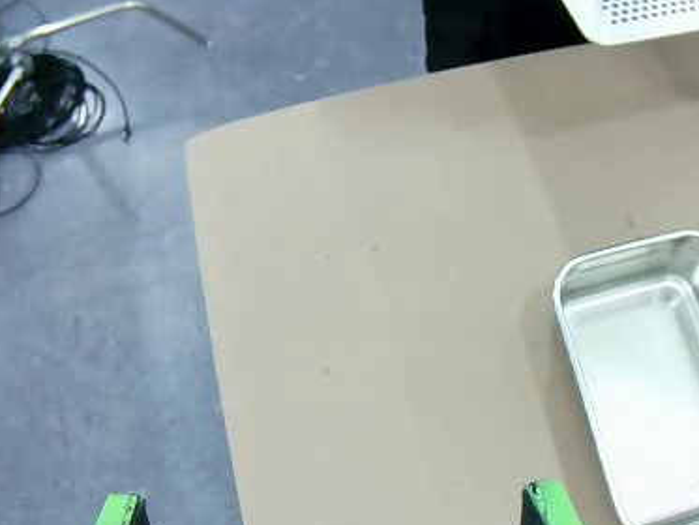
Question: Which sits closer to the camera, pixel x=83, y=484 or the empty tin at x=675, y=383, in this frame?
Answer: The empty tin at x=675, y=383 is closer.

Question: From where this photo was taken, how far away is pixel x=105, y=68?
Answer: Somewhere near 1.80 m.

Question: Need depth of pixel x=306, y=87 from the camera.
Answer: Somewhere near 1.66 m.

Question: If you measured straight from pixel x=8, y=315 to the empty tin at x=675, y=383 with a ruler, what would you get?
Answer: 1.55 m or so.

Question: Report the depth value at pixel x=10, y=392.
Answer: 1.46 m, roughly.

